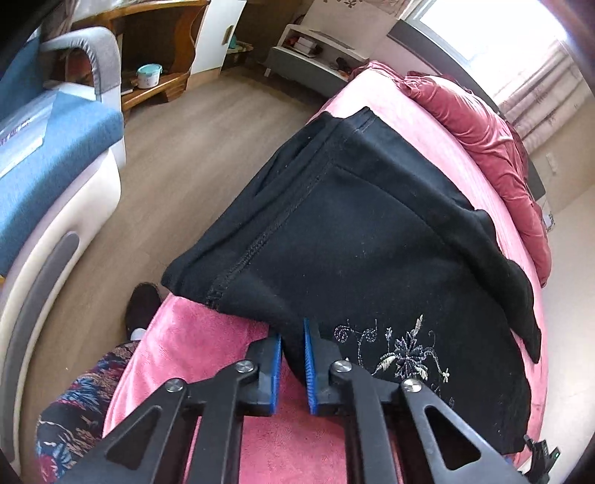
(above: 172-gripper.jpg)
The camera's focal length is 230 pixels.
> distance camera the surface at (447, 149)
504 millimeters
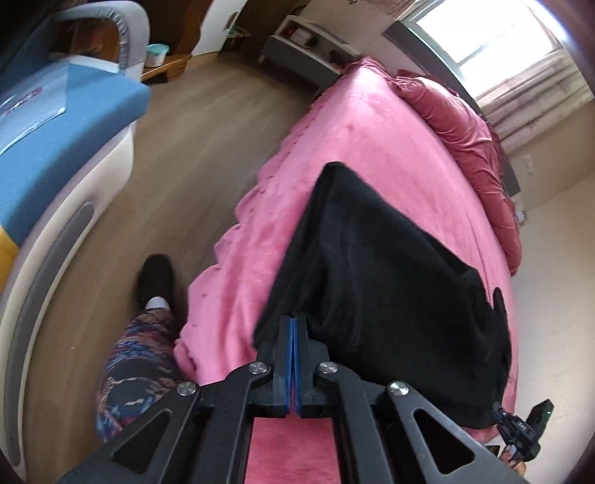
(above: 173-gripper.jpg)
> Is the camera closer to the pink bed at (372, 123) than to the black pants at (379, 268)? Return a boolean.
false
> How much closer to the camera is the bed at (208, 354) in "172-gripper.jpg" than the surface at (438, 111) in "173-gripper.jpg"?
615 millimeters
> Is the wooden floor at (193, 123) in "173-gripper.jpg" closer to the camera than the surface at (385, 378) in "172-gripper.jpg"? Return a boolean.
false
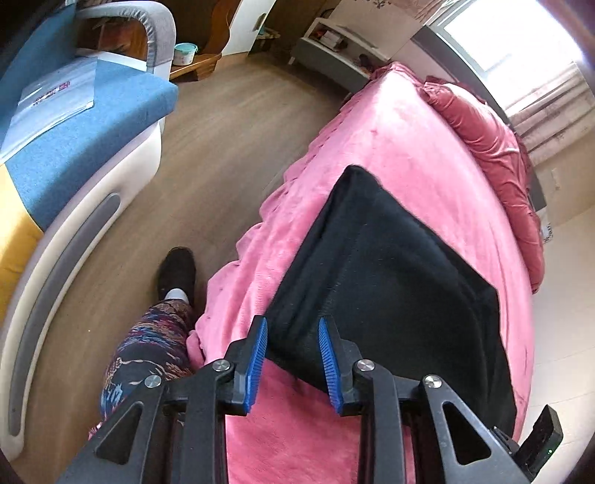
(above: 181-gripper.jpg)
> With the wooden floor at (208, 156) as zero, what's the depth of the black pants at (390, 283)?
-509 millimeters
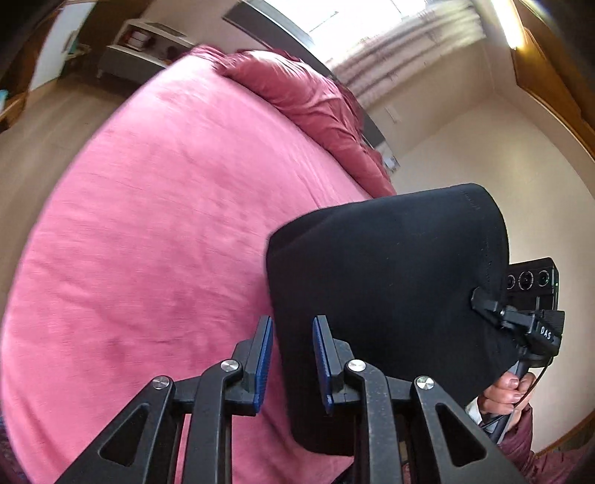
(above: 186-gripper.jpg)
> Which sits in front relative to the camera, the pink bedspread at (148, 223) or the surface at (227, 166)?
the pink bedspread at (148, 223)
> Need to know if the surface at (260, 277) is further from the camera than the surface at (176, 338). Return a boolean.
true
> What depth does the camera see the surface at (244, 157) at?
440 millimeters
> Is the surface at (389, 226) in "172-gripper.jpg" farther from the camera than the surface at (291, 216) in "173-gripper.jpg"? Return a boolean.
false
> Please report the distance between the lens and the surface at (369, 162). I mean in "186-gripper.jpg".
1306 millimeters
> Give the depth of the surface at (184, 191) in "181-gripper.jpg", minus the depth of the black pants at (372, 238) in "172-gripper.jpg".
456 millimeters
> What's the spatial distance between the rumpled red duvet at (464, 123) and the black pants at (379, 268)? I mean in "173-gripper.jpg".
1177 millimeters
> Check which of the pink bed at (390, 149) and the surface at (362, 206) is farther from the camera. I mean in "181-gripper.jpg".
the pink bed at (390, 149)
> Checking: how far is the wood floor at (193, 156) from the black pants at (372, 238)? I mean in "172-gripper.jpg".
793 millimeters
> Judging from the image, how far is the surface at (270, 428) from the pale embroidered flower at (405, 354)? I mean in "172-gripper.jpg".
111 millimeters
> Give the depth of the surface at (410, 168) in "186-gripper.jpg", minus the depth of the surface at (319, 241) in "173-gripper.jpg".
2055 millimeters
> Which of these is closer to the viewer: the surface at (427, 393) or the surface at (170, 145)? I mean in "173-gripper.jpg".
the surface at (427, 393)
